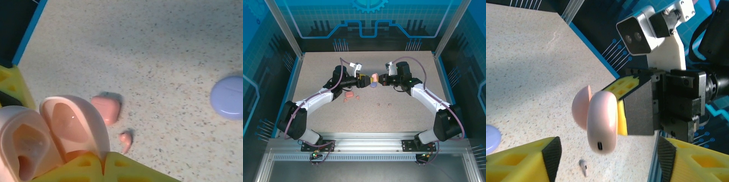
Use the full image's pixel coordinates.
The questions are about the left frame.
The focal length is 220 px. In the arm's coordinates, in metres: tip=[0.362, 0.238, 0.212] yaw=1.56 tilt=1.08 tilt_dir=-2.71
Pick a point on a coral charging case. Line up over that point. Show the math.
Coral charging case: at (107, 107)
Spot straight below the gripper: (103, 164)
Gap right in the picture ≈ -0.136 m
Gap up in the picture ≈ 0.110 m
Picture right, in the arm's axes = (cos(yaw), sin(yaw)) = (cos(1.56), sin(1.56)) = (0.011, 1.000)
Picture up, in the arm's axes = (-sin(yaw), cos(yaw)) = (-1.000, 0.011)
Move = gap right * picture right + gap up * picture up = -0.136 * (0.011, 1.000) + 0.110 * (-1.000, 0.011) = (-0.111, -0.135) m
Target = tip + move = (0.362, 0.238) + (-0.111, -0.135) = (0.251, 0.103) m
Length of the move = sqrt((-0.111)^2 + (-0.135)^2) = 0.175 m
Lined up before the move (within 0.02 m)? 0.175 >= 0.02, so no
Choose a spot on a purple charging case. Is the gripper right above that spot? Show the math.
Purple charging case: at (236, 96)
Spot straight below the gripper: (103, 164)
Gap right in the picture ≈ 0.039 m
Gap up in the picture ≈ 0.080 m
Picture right, in the arm's axes = (cos(yaw), sin(yaw)) = (cos(1.56), sin(1.56)) = (0.011, 1.000)
Picture up, in the arm's axes = (-sin(yaw), cos(yaw)) = (-1.000, 0.011)
Move = gap right * picture right + gap up * picture up = 0.039 * (0.011, 1.000) + 0.080 * (-1.000, 0.011) = (-0.080, 0.040) m
Target = tip + move = (0.362, 0.238) + (-0.080, 0.040) = (0.282, 0.278) m
Length of the move = sqrt((-0.080)^2 + 0.040^2) = 0.089 m
Lined up (within 0.02 m)? 0.089 >= 0.02, so no
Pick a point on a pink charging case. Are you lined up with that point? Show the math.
Pink charging case: at (42, 142)
Spot straight below the gripper: (103, 164)
Gap right in the picture ≈ -0.008 m
Gap up in the picture ≈ 0.006 m
Picture right, in the arm's axes = (cos(yaw), sin(yaw)) = (cos(1.56), sin(1.56)) = (0.011, 1.000)
Picture up, in the arm's axes = (-sin(yaw), cos(yaw)) = (-1.000, 0.011)
Move = gap right * picture right + gap up * picture up = -0.008 * (0.011, 1.000) + 0.006 * (-1.000, 0.011) = (-0.006, -0.008) m
Target = tip + move = (0.362, 0.238) + (-0.006, -0.008) = (0.356, 0.230) m
Length of the move = sqrt((-0.006)^2 + (-0.008)^2) = 0.010 m
Lined up (within 0.02 m)? 0.010 < 0.02, so yes
